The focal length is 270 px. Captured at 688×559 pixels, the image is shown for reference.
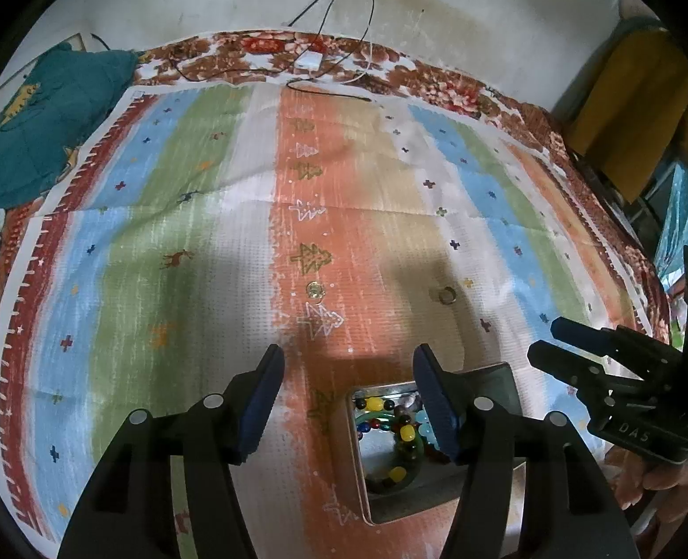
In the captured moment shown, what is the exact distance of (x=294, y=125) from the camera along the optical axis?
1.329 ft

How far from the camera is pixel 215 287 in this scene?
234mm

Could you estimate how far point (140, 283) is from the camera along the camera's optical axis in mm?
213

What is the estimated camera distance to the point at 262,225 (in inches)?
11.27

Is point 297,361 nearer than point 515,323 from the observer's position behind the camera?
Yes

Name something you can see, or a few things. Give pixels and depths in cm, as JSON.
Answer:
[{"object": "floral bed cover", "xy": [432, 80], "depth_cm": 69.2}]

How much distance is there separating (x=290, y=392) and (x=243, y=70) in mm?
740

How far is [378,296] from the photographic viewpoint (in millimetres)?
275

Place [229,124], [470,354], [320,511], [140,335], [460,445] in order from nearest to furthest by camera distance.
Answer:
[460,445]
[320,511]
[140,335]
[470,354]
[229,124]

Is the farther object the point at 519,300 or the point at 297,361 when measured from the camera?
the point at 519,300

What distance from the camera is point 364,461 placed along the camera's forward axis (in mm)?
186

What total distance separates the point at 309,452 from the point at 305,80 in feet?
2.383

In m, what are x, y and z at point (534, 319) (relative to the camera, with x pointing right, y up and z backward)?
(0.269, -0.056, -0.313)

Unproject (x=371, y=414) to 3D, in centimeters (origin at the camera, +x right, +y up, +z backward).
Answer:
(2.3, -11.2, -20.6)

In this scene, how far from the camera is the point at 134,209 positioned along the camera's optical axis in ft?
0.831

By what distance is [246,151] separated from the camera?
1.133 feet

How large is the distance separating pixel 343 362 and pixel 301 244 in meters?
0.131

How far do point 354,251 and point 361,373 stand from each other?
13.2 centimetres
